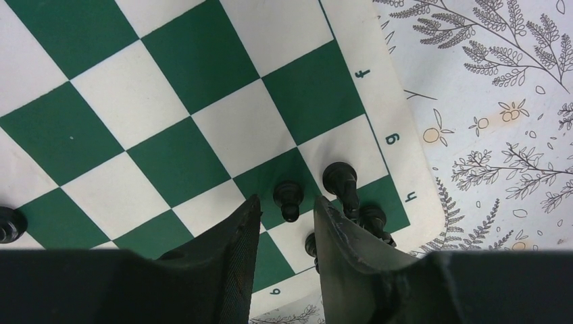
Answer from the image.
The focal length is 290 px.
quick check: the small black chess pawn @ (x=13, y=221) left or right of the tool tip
left
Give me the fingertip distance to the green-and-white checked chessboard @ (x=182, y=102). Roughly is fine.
roughly 7cm
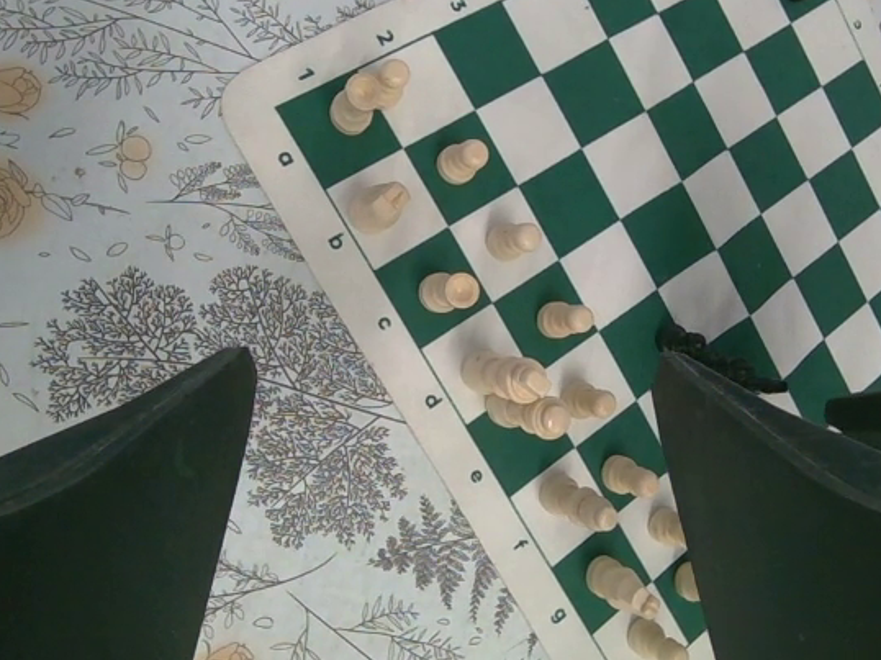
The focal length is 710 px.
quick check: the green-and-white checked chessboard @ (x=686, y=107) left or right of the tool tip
right
